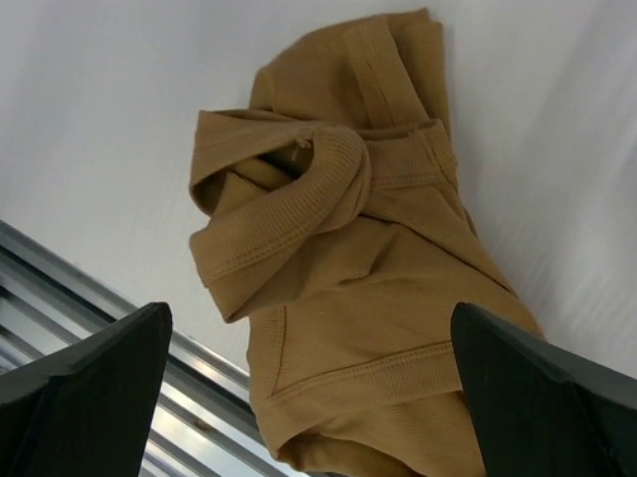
What is the Euclidean distance between the surface at (27,220) and the surface at (77,325)?
Options: 18.1 centimeters | 8.7 centimeters
8.7 centimeters

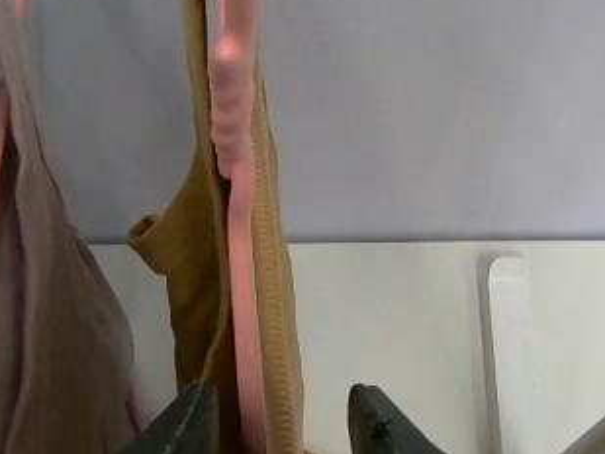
What is the Euclidean distance between the surface at (175,102) and the surface at (392,413)?
Options: 36.0 centimeters | 115.4 centimeters | 64.5 centimeters
36.0 centimeters

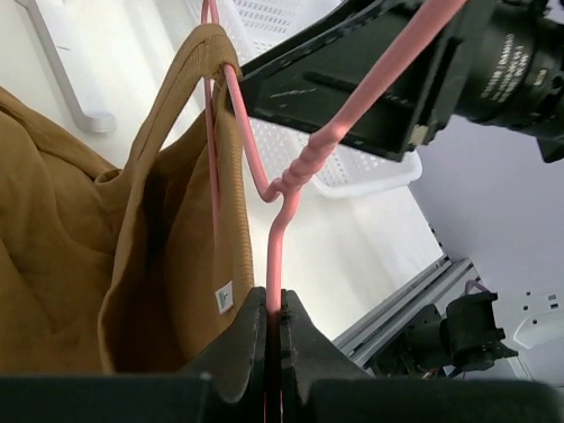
What is the Euclidean distance between the surface at (7,415) and the surface at (53,52)?
Options: 22.5 centimeters | 49.4 centimeters
49.4 centimeters

